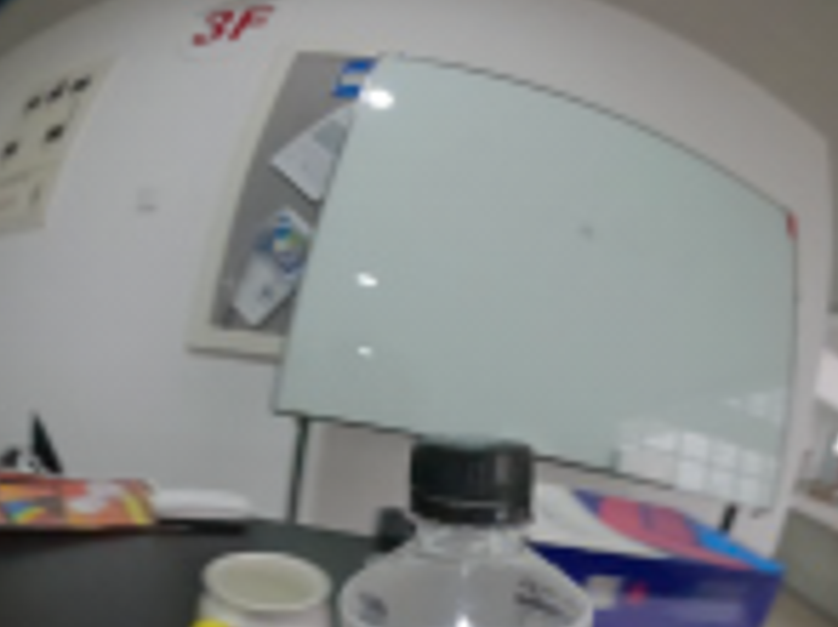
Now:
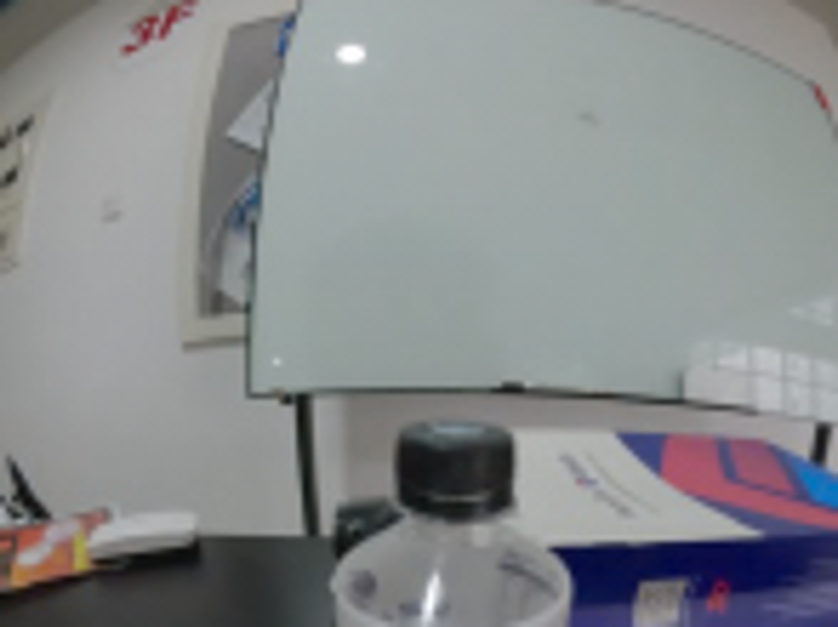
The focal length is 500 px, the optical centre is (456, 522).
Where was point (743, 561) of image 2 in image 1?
[654, 573]
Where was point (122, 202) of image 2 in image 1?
[159, 196]
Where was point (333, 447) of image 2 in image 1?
[309, 467]
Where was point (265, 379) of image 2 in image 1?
[289, 398]
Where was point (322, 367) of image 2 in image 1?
[339, 398]
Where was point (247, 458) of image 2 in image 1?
[227, 463]
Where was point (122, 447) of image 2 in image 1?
[110, 430]
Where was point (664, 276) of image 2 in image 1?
[618, 371]
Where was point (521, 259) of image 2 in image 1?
[511, 341]
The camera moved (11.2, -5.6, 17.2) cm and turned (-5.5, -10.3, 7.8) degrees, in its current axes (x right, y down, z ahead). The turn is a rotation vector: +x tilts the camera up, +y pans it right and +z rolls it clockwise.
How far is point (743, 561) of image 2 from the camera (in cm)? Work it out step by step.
Match in image 1: (654, 573)
Lens distortion: too large to triangulate
Depth ≈ 30.8 cm
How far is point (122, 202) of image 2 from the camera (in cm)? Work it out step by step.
Match in image 1: (159, 196)
Lens distortion: too large to triangulate
Depth ≈ 89.9 cm
